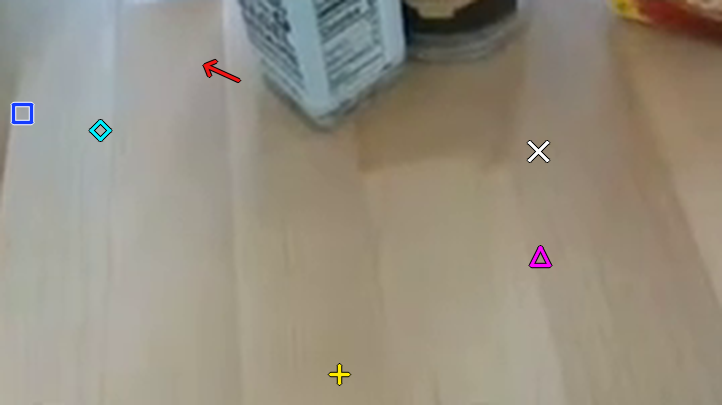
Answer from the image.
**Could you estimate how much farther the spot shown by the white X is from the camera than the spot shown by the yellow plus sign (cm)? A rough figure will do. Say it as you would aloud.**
Four centimetres.

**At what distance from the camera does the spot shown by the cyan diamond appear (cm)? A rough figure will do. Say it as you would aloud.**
Thirty-four centimetres.

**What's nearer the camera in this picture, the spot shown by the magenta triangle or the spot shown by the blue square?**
The spot shown by the magenta triangle.

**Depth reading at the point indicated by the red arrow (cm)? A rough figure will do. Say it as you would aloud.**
Thirty-six centimetres.

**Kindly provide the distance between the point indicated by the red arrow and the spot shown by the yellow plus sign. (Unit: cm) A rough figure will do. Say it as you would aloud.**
Fifteen centimetres.

